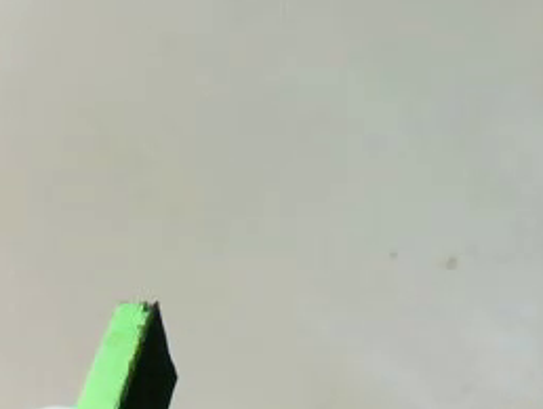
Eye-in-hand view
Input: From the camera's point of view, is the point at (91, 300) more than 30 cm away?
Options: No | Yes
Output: Yes
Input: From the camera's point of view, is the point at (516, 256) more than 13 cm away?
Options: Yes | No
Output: Yes
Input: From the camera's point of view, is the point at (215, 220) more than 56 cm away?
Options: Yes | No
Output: No
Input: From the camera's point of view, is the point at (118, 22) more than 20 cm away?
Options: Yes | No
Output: Yes
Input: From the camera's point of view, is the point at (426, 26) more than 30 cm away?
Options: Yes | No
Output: Yes
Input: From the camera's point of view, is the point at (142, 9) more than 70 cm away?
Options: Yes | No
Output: No
